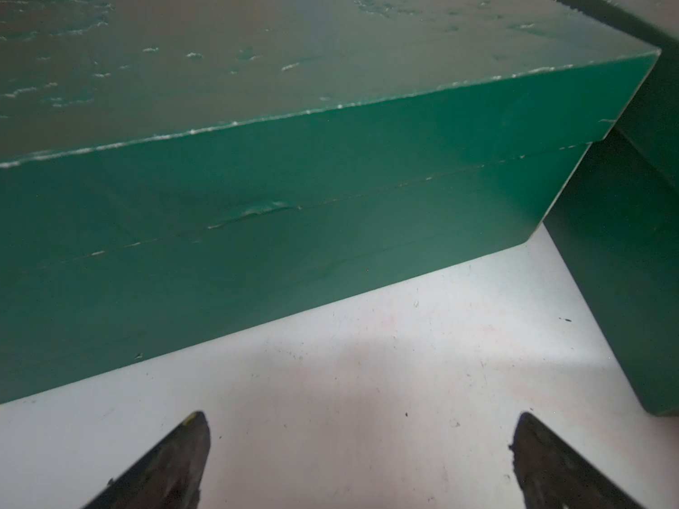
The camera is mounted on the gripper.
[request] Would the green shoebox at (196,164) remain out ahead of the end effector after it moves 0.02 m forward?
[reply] Yes.
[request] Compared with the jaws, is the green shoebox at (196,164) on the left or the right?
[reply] left
